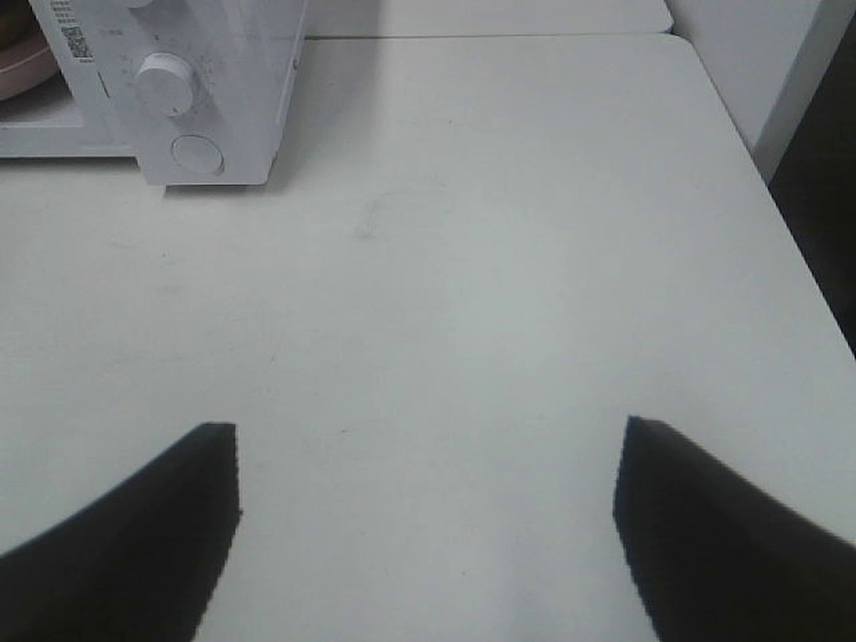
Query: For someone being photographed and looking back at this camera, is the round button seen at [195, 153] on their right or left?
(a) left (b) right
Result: (b)
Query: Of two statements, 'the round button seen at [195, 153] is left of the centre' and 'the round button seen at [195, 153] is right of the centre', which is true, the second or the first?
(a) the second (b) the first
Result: (b)
